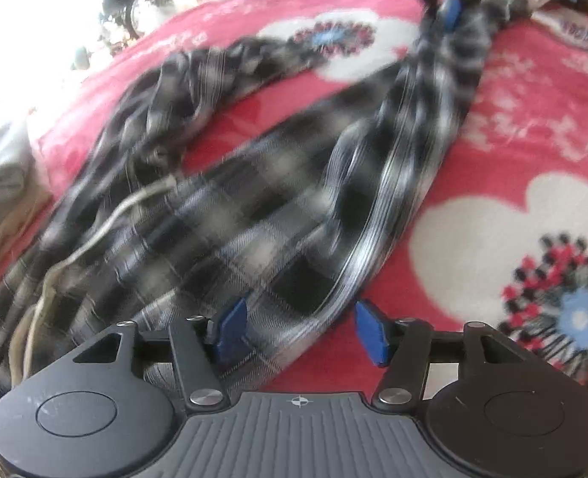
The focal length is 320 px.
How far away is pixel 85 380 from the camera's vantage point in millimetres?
57

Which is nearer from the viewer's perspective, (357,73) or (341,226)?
(341,226)

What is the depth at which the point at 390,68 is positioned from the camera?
0.823 ft

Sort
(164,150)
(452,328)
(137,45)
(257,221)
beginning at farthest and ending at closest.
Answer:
(137,45) → (164,150) → (257,221) → (452,328)

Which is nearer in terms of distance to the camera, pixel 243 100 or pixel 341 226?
pixel 341 226

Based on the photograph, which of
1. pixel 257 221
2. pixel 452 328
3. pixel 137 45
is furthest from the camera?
pixel 137 45

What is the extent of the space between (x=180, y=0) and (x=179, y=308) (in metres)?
1.613

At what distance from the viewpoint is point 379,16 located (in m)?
0.317

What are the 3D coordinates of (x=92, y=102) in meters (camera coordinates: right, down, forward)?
(-0.323, -0.213, 0.391)

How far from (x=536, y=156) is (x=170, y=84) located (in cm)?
33.2

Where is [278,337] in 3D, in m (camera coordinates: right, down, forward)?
(-0.008, 0.050, 0.154)

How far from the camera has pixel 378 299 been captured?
0.172 metres

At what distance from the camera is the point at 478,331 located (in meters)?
0.083

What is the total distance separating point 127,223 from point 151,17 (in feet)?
5.356

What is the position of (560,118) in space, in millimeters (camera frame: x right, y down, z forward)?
(255, -114, 203)

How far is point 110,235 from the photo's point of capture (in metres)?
0.210

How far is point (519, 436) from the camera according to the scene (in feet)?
0.133

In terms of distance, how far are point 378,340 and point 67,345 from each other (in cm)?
20.6

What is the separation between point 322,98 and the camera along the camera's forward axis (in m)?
0.242

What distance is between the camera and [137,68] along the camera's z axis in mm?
414

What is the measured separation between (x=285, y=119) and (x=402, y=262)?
0.139 meters

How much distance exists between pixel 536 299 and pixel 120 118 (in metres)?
0.393

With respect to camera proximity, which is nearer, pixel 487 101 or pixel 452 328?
pixel 452 328
